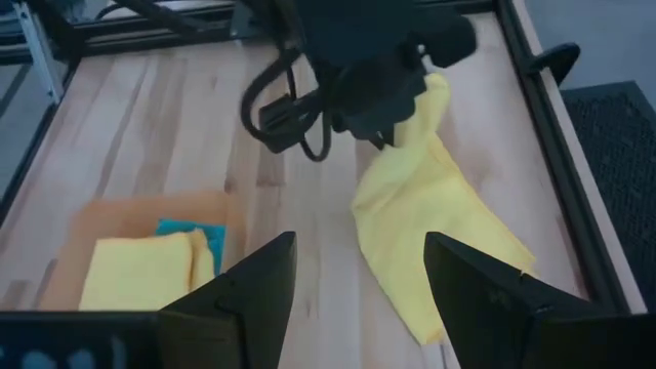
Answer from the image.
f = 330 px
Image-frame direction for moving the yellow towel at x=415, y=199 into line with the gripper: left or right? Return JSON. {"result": "left"}
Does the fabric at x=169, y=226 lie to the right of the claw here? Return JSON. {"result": false}
